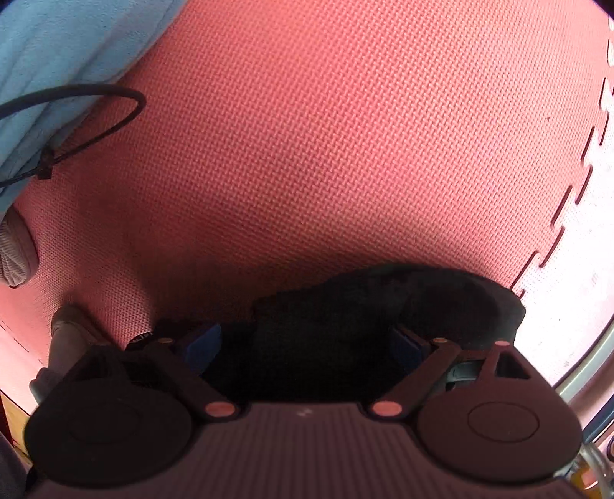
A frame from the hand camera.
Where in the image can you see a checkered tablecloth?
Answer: No checkered tablecloth visible
